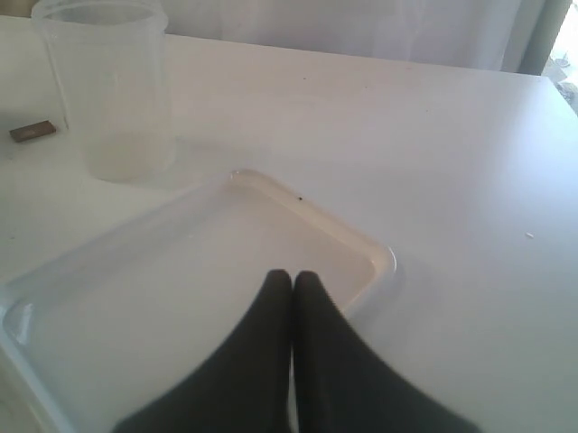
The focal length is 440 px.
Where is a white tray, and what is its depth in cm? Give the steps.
Pixel: (109, 324)
Opposite edges: (16, 377), (334, 219)
Size in pixels = √((334 − 16)² + (377 − 219)²) = 355 px
True size ≈ 22.3 cm
Distance from the camera = focal length × true size ÷ size in pixels = 440 × 22.3 ÷ 355 = 27.6 cm
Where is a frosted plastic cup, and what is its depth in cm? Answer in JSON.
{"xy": [105, 44], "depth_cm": 30.1}
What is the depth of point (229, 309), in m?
0.278
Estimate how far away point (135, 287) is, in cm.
28.9
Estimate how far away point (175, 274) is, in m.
0.300
